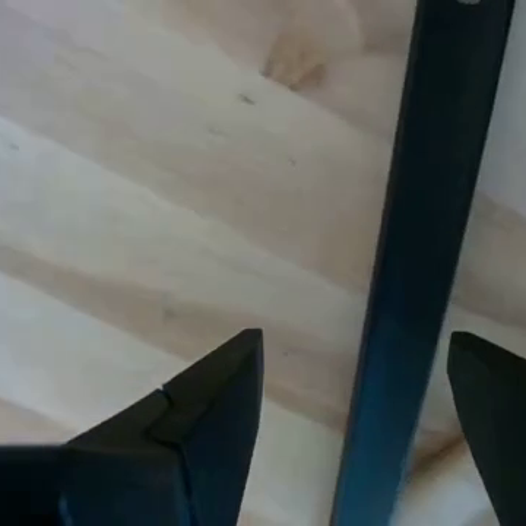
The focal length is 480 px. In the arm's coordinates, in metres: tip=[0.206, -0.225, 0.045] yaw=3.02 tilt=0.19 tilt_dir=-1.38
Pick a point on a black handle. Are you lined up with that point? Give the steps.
Black handle: pixel (420, 278)
Going straight down, the gripper lands at: (355, 308)
Offset right in the image ≈ 0.018 m
Offset up in the image ≈ 0.010 m
Image right, in the arm's axes = (cos(yaw), sin(yaw)) = (cos(3.02), sin(3.02)) = (-0.993, 0.121)
Image up, in the arm's axes = (-sin(yaw), cos(yaw)) = (-0.121, -0.993)
Move = offset right × image right + offset up × image up = 0.018 × (-0.993, 0.121) + 0.010 × (-0.121, -0.993) = (-0.019, -0.008) m
New position = tip + move = (0.206, -0.225) + (-0.019, -0.008) = (0.187, -0.233) m
Distance to move = √((-0.019)² + (-0.008)²) = 0.021 m
Lined up (within 0.02 m)? 0.021 ≥ 0.02, so no
